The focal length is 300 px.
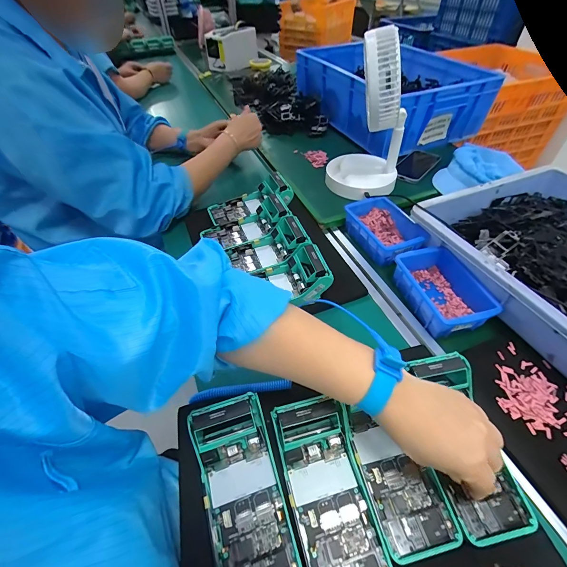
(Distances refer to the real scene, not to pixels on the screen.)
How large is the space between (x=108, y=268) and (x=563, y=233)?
620 millimetres

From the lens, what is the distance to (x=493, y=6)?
1.150 metres

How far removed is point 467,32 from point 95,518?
1.846 meters

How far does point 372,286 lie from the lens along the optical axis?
1.718 ft

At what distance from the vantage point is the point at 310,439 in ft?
1.032

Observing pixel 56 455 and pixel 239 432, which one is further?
pixel 239 432

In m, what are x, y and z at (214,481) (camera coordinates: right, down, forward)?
(-0.073, 0.210, 0.321)

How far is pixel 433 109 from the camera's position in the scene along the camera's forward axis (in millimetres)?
682

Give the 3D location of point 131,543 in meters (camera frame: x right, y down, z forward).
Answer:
(-0.094, 0.160, 0.187)

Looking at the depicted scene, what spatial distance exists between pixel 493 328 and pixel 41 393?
532mm

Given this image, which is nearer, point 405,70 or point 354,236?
point 354,236

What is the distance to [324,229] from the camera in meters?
0.610

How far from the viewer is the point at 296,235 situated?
1.633 feet

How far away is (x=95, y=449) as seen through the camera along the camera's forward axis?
222 millimetres

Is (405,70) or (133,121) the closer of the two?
(133,121)

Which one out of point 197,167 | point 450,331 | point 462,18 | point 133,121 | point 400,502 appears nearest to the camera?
point 400,502

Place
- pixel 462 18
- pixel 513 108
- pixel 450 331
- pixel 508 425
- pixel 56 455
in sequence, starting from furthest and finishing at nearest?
pixel 462 18, pixel 513 108, pixel 450 331, pixel 508 425, pixel 56 455

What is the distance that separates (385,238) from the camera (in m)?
0.593

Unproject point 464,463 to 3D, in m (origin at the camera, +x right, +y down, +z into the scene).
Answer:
(0.149, 0.149, 0.251)

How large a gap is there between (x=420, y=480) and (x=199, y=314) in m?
0.288

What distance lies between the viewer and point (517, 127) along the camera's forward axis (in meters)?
1.069

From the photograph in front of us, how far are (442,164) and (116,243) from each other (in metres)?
0.725

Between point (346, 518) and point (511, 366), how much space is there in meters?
0.297
